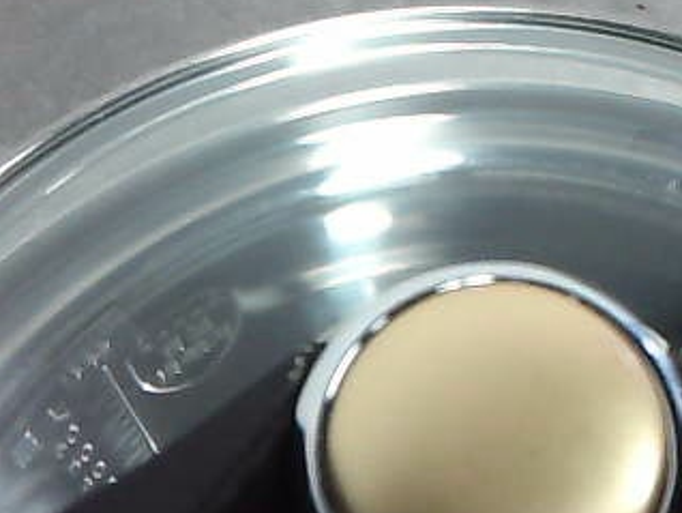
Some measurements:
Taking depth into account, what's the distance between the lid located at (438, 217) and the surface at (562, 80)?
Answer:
Looks like 3 cm.
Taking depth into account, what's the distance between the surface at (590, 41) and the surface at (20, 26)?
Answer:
Looks like 35 cm.
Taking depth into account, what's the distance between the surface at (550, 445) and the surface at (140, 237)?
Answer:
Looks like 9 cm.
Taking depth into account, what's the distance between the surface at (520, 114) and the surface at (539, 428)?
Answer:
Looks like 8 cm.
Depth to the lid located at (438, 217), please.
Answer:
I'd say 17 cm.
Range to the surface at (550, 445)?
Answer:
Estimated at 10 cm.
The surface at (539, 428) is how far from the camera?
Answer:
That's 10 cm.
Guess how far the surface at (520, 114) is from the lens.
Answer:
It's about 17 cm away.
